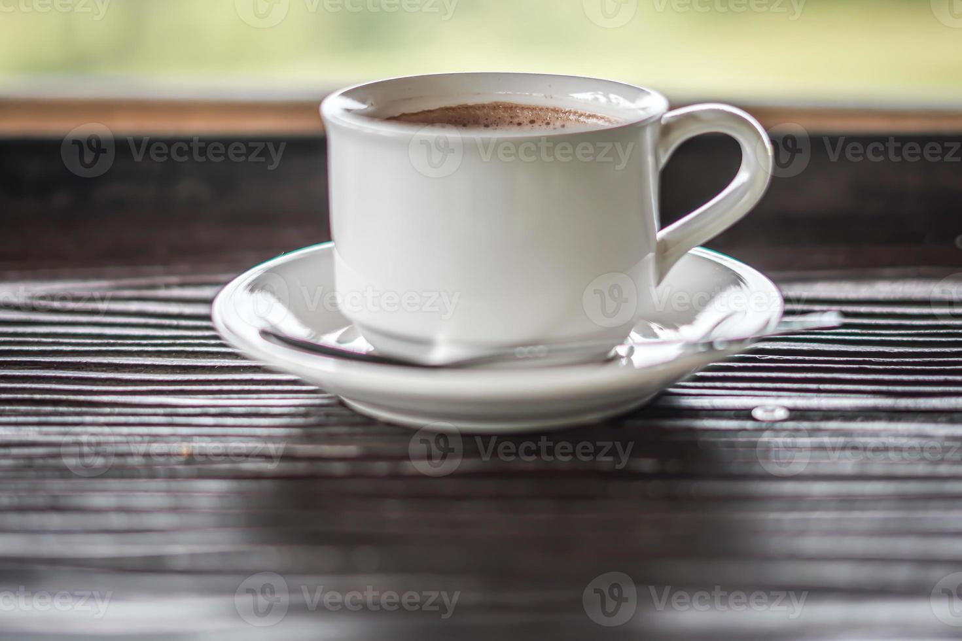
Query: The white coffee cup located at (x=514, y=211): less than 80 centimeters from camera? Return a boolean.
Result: True
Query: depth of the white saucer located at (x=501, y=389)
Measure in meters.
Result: It's roughly 0.325 meters from the lens.
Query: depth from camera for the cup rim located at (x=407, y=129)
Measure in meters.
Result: It's roughly 0.345 meters from the lens.
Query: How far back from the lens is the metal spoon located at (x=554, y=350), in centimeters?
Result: 36.0 centimeters from the camera.
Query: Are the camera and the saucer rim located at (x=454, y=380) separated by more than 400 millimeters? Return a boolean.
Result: False
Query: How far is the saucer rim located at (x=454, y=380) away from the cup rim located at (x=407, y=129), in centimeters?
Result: Around 6.5 centimeters.
